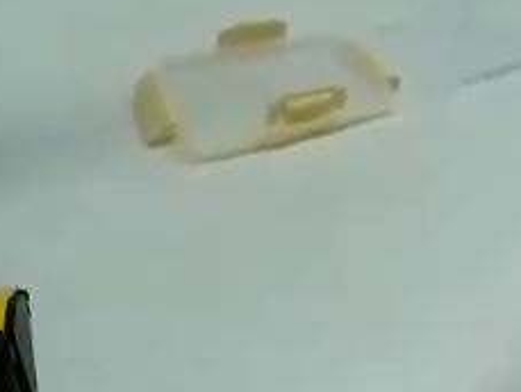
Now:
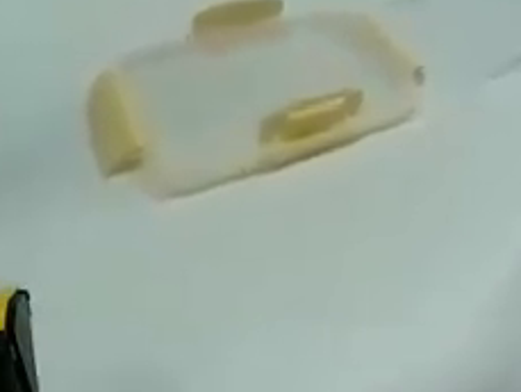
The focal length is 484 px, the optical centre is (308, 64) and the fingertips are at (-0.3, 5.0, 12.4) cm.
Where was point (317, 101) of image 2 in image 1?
[311, 94]
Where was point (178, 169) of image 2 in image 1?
[205, 144]
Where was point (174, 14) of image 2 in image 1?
[198, 30]
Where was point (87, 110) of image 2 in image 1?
[132, 98]
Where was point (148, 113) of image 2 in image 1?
[181, 101]
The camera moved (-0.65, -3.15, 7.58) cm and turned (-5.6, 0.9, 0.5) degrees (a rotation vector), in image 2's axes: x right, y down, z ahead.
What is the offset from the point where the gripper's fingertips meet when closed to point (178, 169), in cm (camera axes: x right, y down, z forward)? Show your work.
In image 1: (205, 144)
Lens distortion: small
Without the rotation = (205, 144) rotated by (5.6, -0.9, -0.5) degrees = (199, 97)
Shift in y = 97 − 169 = -72 px
Pixels from centre = 97 − 64 = 33 px
Depth = (focal length × move down − pixels from centre × move ahead) ÷ shift = (484 × (-3.15) − 33 × 7.58) ÷ (-72) = (-1524.6 − 250.14) ÷ (-72) = -1774.74 ÷ (-72) = 24.6 cm
Right of the camera ≈ -6.9 cm
Down from the camera ≈ 5.6 cm
Offset = (right, down, depth) − fingertips = (-6.9, 5.6, 24.6) − (-0.3, 5.0, 12.4) = (-6.6, 0.6, 12.2) cm
Between the fingers? no
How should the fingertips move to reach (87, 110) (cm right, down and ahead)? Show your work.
In image 1: (132, 98)
Lens distortion: noticeable, but triangulation still works here
Without the rotation = (132, 98) rotated by (5.6, -0.9, -0.5) degrees = (124, 52)
Shift in y = 52 − 110 = -58 px
Pixels from centre = 52 − 64 = -12 px
Depth = (focal length × move down − pixels from centre × move ahead) ÷ shift = (484 × (-3.15) − (-12) × 7.58) ÷ (-58) = (-1524.6 − (-90.96)) ÷ (-58) = -1433.64 ÷ (-58) = 24.7 cm
Right of the camera ≈ -12.2 cm
Down from the camera ≈ 2.6 cm
Offset = (right, down, depth) − fingertips = (-12.2, 2.6, 24.7) − (-0.3, 5.0, 12.4) = (-11.9, -2.4, 12.3) cm
Between the fingers? no
